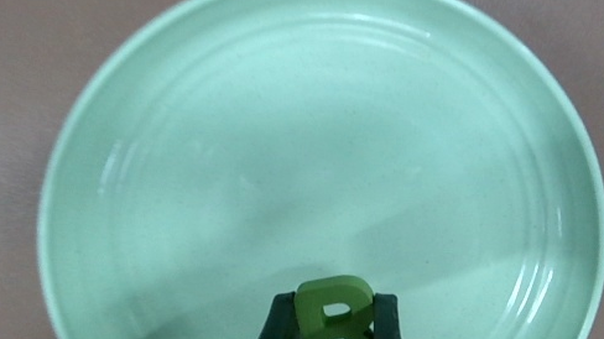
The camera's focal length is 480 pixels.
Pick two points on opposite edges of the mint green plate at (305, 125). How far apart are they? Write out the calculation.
Physical size ≈ 18.6 cm
Edges: (46, 179), (600, 177)
Apparent size = √((600 - 46)² + (179 - 177)²) = 554 px
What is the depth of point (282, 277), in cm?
19.0
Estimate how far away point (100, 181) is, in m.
0.17
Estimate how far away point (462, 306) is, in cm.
19.5
